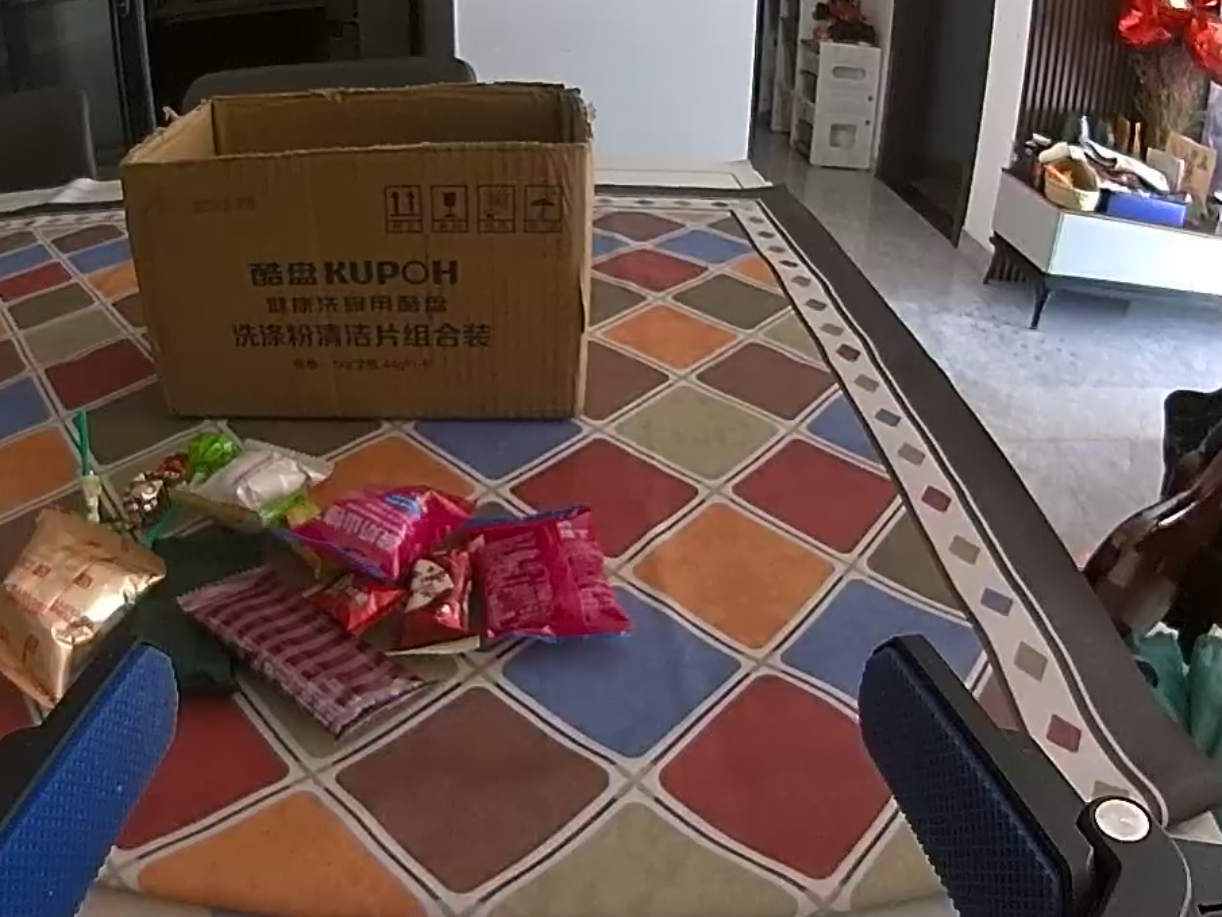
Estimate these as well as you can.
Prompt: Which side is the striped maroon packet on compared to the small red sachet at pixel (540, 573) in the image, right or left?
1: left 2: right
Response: 1

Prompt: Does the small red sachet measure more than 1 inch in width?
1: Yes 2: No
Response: 1

